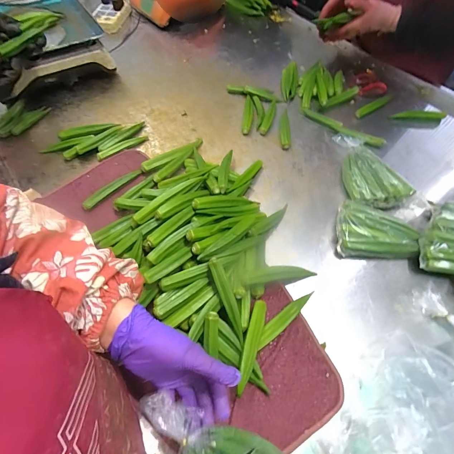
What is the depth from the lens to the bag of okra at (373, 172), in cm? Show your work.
Edges: (351, 142), (412, 195)
Real size parallel to the image plane ≈ 18.3 cm
Size in pixels = √((412 - 351)² + (195 - 142)²) = 81 px
Focal length ≈ 270 px
Distance from the camera = focal length × real size / size in pixels = 270 × 18.3 / 81 = 61.0 cm
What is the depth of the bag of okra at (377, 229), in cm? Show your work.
Edges: (336, 234), (419, 234)
Real size parallel to the image plane ≈ 16.2 cm
Size in pixels = 419 - 336 = 83 px
Distance from the camera = focal length × real size / size in pixels = 270 × 16.2 / 83 = 52.7 cm
